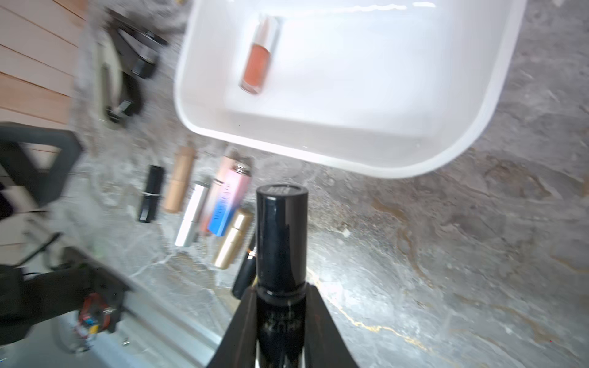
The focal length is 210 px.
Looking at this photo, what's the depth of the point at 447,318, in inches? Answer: Around 6.1 in.
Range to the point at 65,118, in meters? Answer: Around 0.429 m.
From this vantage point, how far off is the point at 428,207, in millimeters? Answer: Around 164 mm.
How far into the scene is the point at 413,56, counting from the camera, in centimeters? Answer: Around 17.5 cm.
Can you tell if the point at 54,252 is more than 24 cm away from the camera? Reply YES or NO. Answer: YES.
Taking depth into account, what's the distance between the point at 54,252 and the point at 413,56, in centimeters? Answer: Around 64.2 cm.
